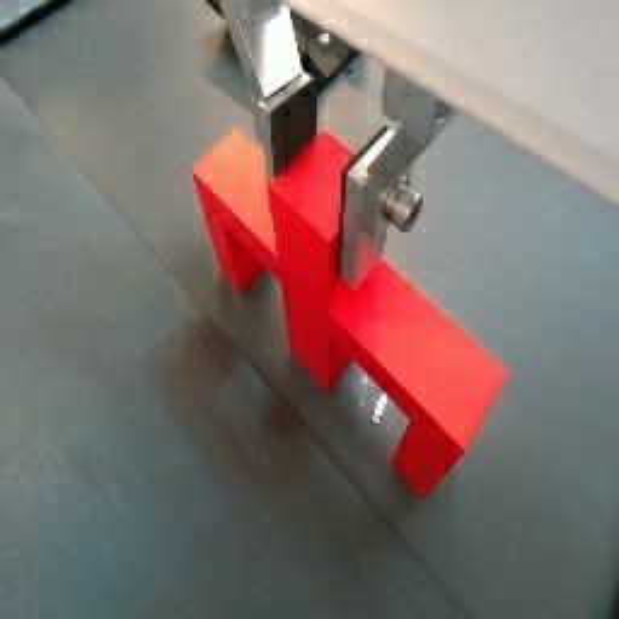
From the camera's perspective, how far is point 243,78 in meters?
0.323

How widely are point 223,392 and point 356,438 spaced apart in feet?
0.239

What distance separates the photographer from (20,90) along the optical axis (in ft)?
1.074

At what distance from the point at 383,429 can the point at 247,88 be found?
0.238 m

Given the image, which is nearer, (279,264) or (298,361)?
(279,264)

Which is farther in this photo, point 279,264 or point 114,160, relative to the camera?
point 114,160

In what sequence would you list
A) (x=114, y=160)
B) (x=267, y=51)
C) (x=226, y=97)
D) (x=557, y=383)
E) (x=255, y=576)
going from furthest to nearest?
(x=226, y=97)
(x=114, y=160)
(x=557, y=383)
(x=255, y=576)
(x=267, y=51)

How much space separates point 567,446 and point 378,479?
3.97 inches

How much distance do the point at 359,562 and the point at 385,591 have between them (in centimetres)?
1.4

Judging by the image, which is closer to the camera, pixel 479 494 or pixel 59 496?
pixel 59 496

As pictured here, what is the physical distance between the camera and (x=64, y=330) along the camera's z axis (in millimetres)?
178

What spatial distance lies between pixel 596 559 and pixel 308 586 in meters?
0.137

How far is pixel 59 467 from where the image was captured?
0.171 m

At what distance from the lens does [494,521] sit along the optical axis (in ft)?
0.605

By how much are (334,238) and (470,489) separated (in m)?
0.127

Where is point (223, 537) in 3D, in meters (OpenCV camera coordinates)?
(-0.034, 0.075, 0.164)

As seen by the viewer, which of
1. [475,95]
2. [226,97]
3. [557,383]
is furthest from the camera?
[226,97]

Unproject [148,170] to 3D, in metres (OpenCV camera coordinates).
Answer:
(-0.117, -0.079, 0.285)

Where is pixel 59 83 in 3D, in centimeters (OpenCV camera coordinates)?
(-21.5, -15.0, 33.0)

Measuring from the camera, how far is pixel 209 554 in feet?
0.527

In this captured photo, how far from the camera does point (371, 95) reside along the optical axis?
0.308 metres

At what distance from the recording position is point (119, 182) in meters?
0.282

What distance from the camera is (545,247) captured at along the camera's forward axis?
0.802 ft
